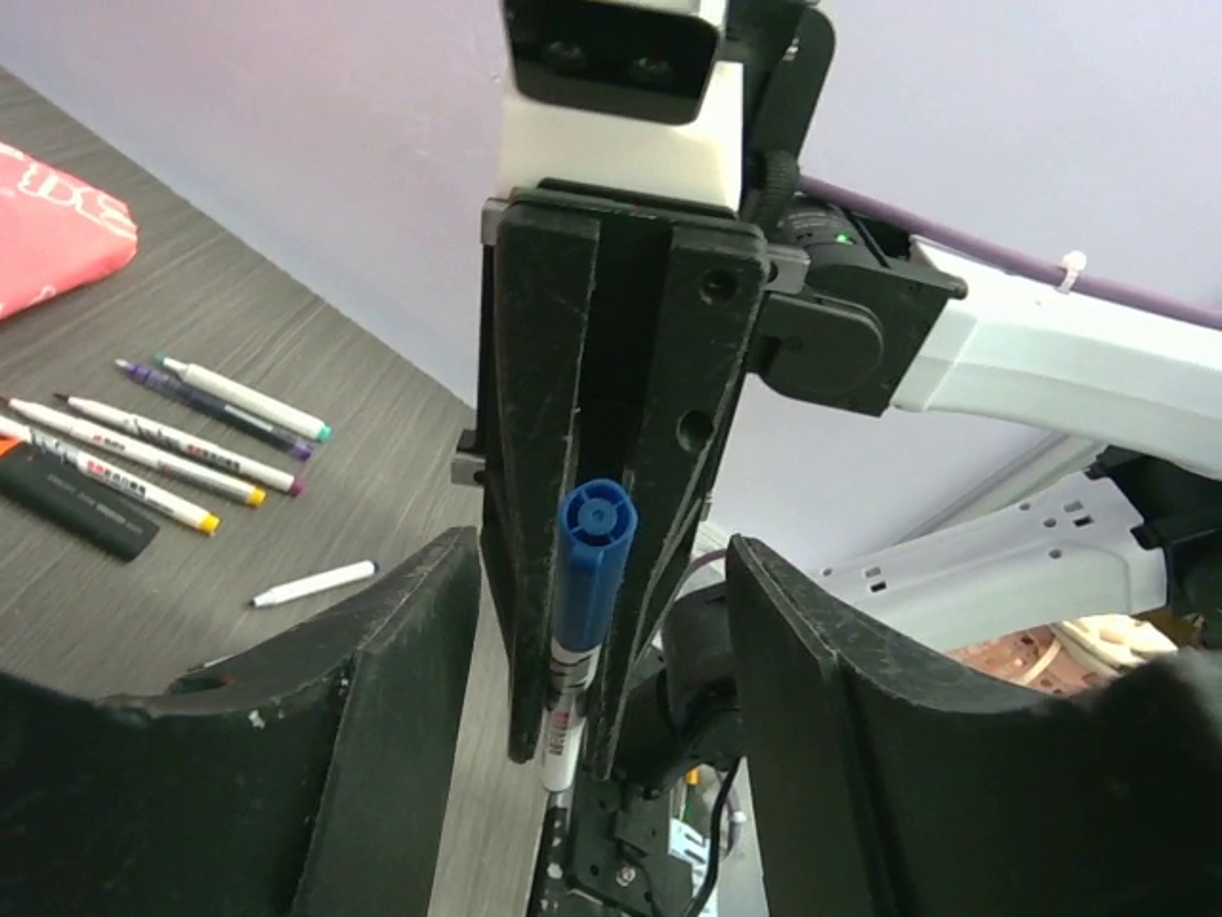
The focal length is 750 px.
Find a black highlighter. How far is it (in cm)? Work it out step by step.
Location: (35, 478)
Endpoints: (57, 523), (83, 477)
Span in pixels = sqrt((83 - 57)^2 + (523 - 477)^2) = 53 px
Physical span ≈ 2.5 cm
Depth = focal length * physical span / span in pixels = 750 * 2.5 / 53 = 35.4 cm
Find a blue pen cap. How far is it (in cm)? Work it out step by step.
Location: (596, 511)
Endpoints: (560, 564), (623, 568)
Span in pixels = sqrt((623 - 560)^2 + (568 - 564)^2) = 63 px
Physical span ≈ 1.1 cm
Depth = focal length * physical span / span in pixels = 750 * 1.1 / 63 = 13.1 cm
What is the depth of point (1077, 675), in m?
0.547
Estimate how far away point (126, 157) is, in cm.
55.8
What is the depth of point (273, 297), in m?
0.569
